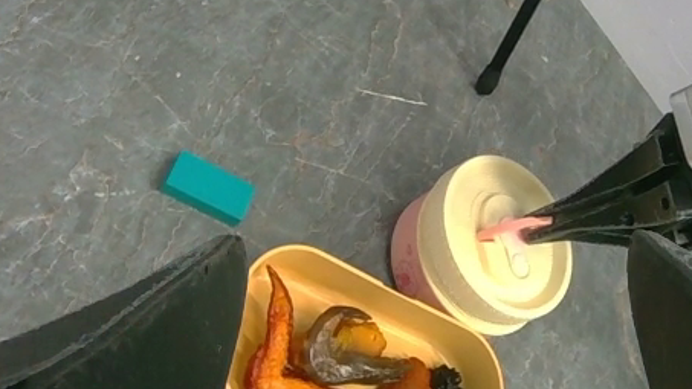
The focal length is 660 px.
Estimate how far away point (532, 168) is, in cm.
61.7
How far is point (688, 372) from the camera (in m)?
0.112
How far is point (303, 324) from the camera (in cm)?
39.7
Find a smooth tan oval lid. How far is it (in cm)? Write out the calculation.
Location: (497, 192)
Edges: (476, 157), (535, 316)
Span in pixels = sqrt((535 - 476)^2 + (316 - 157)^2) = 170 px
Physical span ≈ 11.5 cm
Depth = focal length * physical span / span in pixels = 660 * 11.5 / 170 = 44.6 cm
